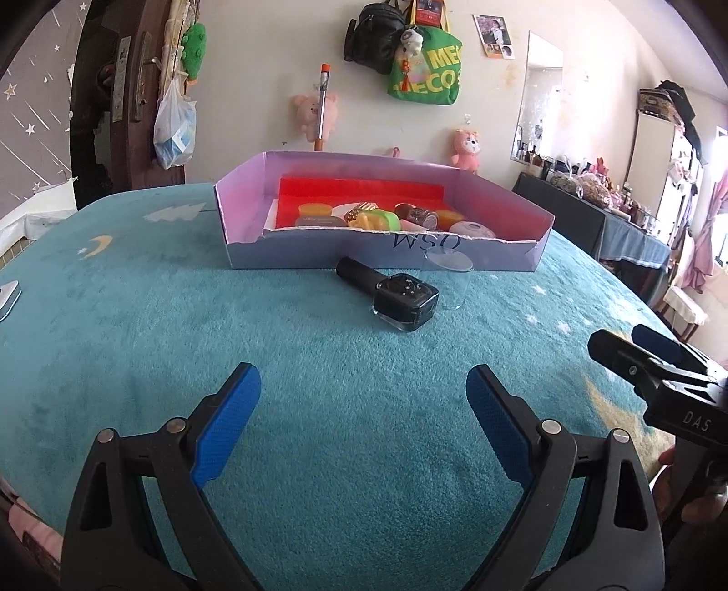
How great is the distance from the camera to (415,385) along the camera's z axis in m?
0.135

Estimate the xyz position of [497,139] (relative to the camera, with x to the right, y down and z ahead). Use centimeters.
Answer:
(73.2, -81.2, 122.8)

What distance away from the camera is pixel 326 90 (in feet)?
3.090

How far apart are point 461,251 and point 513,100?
4.984 ft

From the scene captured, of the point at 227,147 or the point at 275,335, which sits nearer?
the point at 275,335

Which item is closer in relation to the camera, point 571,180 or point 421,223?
point 421,223

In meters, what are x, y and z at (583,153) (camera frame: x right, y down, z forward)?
(1.494, -0.919, 1.282)

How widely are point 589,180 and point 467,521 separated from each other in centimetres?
174.8

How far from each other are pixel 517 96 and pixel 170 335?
5.685 feet

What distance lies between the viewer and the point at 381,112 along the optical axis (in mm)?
1112

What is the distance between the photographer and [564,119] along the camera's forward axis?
1155mm

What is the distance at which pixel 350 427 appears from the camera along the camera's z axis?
112 millimetres

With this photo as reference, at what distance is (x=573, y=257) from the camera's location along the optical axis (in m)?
0.342

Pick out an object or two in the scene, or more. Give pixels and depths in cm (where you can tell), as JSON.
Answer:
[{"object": "green-yellow toy", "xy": [374, 222], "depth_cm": 23.1}, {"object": "black nail-polish bottle", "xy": [401, 296], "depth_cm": 16.7}, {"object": "white round case", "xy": [471, 230]}, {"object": "lilac cardboard box", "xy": [255, 248], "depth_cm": 19.1}, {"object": "clear glass cup", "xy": [448, 280]}, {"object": "teal cloth-covered table", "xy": [137, 318], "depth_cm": 14.2}]

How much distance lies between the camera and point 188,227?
26.6 centimetres

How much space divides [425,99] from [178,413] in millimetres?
1310

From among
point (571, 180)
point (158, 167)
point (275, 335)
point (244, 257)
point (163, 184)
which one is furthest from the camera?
point (571, 180)

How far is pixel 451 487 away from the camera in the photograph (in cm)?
9.0
